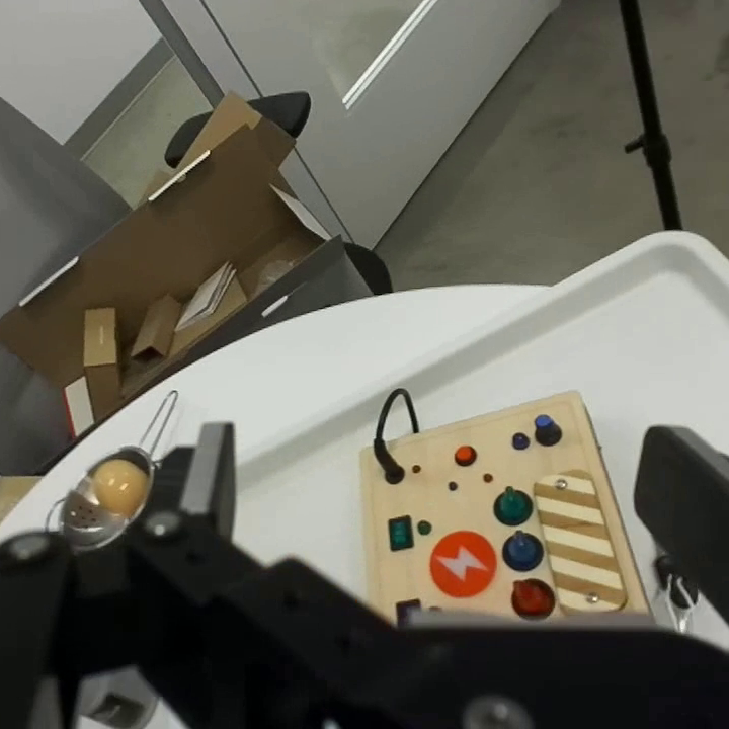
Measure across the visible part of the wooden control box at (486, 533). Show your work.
True size: about 15.7 cm
Endpoints: (363, 566), (615, 500)
Size in the image = sqrt((615 - 363)^2 + (566 - 500)^2) = 260 px
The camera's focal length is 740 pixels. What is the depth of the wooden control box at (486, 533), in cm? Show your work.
Depth = focal length * true size / size in the image = 740 * 15.7 / 260 = 44.7 cm
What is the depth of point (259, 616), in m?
0.088
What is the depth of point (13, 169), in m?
1.026
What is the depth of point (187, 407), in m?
0.704
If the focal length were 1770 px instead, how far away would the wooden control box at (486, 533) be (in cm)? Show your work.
Depth = focal length * true size / size in the image = 1770 * 15.7 / 260 = 106.9 cm
